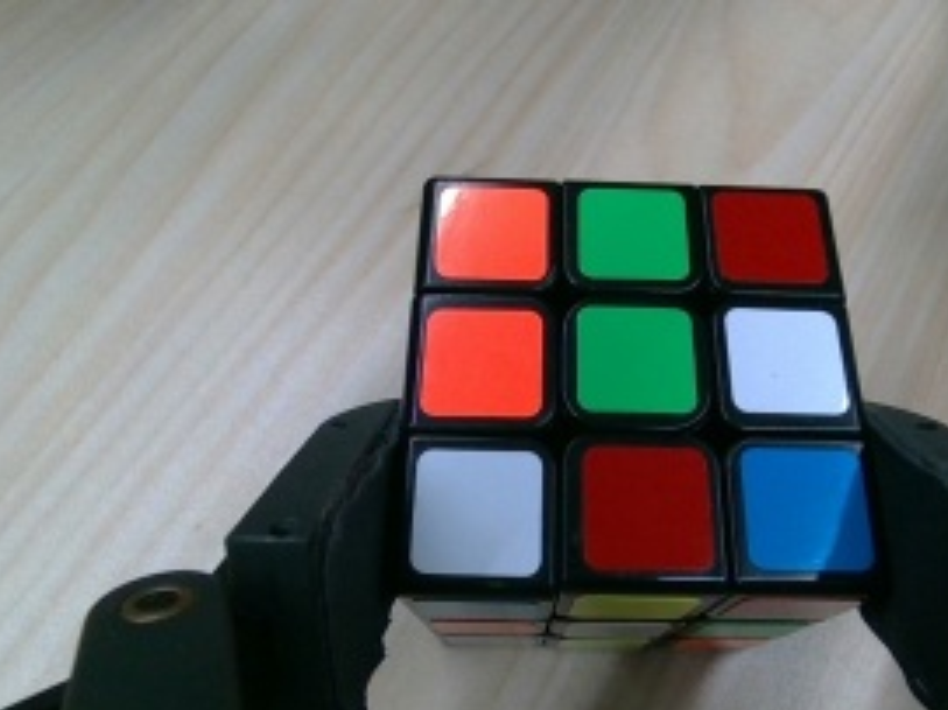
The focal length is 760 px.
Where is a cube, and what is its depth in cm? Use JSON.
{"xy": [634, 393], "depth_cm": 9.0}
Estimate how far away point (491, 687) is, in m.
0.133
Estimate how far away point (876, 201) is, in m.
0.177
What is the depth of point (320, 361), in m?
0.155
